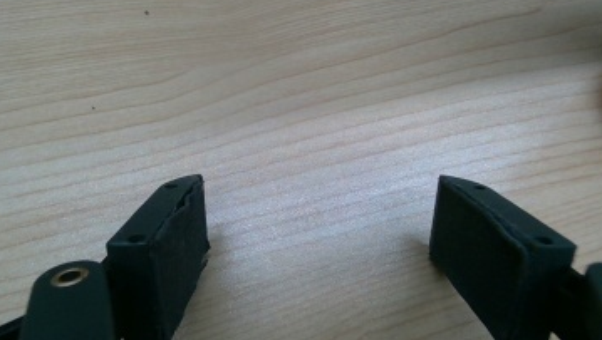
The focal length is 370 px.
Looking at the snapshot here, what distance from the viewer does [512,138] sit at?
0.130 metres

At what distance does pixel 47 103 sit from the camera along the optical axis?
0.430 feet

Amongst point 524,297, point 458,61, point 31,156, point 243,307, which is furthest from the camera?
point 458,61

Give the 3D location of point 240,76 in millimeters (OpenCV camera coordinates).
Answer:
(-24, -36, 141)

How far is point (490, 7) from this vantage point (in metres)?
0.168

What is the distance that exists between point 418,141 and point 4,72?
0.161 metres

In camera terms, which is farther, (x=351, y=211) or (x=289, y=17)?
(x=289, y=17)

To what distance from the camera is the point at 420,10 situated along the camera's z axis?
165 mm

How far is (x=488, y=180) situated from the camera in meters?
0.121

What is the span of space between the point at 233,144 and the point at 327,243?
0.153ft

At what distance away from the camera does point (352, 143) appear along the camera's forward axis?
12.7cm

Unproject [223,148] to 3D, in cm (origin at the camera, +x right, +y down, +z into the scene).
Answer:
(-2.7, -0.7, 12.4)

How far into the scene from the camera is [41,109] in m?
0.129

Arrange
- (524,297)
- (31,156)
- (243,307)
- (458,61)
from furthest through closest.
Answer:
1. (458,61)
2. (31,156)
3. (243,307)
4. (524,297)

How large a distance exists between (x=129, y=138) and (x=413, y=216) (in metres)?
0.098

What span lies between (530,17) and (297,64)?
10.7cm

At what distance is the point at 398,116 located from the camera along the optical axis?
0.438 ft

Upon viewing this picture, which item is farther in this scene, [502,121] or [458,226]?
[502,121]

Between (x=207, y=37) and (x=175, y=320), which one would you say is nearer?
(x=175, y=320)

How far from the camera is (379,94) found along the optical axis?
0.139 m

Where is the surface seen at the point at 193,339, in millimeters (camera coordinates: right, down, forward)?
(-28, 44, 92)

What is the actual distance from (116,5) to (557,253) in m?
0.183

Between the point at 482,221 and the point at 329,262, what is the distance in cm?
4.5
